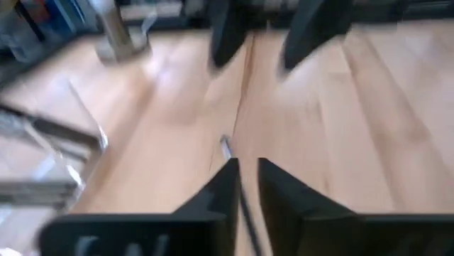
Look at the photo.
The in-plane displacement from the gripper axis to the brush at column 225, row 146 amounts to 0.5 in to the left and 1.5 in down.
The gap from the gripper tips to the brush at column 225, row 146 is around 4.7 in.
